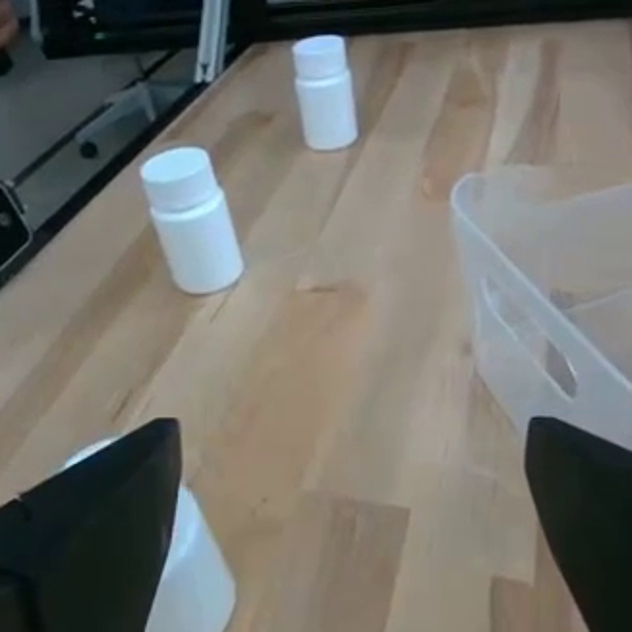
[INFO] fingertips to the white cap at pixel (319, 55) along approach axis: 0.373 m
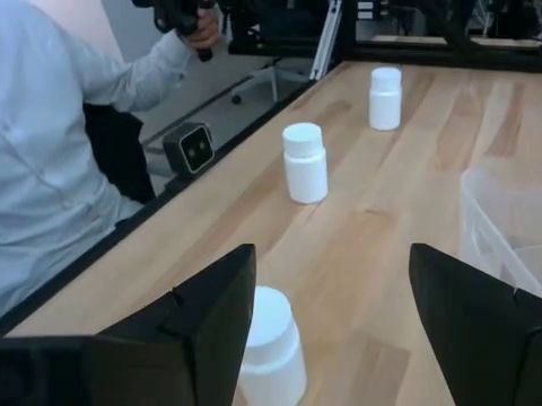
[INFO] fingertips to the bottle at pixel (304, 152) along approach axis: 0.237 m
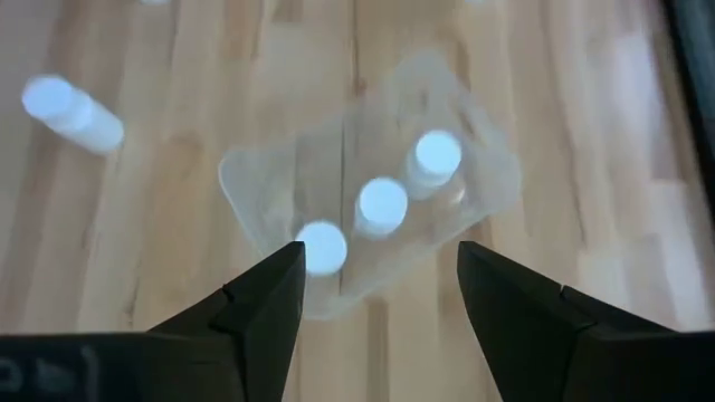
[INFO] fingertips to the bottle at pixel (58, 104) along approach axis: 0.193 m
